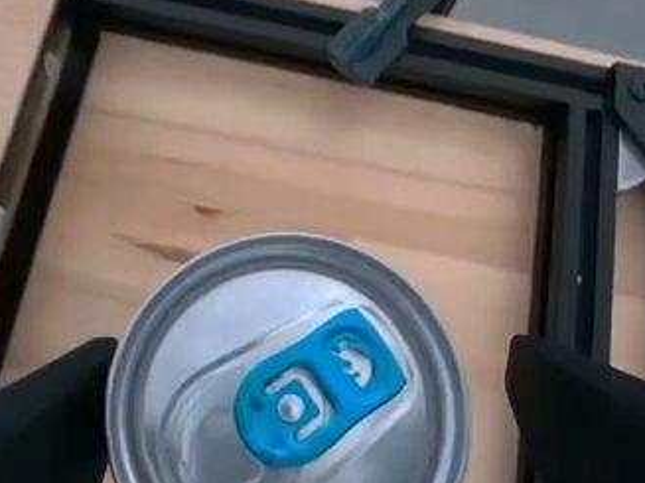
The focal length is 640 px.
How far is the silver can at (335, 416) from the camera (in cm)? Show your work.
Real span ≈ 5.3 cm
Edges: (107, 416), (468, 416)
Span in the image = 468 − 107 = 361 px
Depth = focal length × real span / span in the image = 640 × 5.3 / 361 = 9.4 cm
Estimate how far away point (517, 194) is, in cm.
26.3
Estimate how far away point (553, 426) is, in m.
0.093
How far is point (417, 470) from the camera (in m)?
0.093
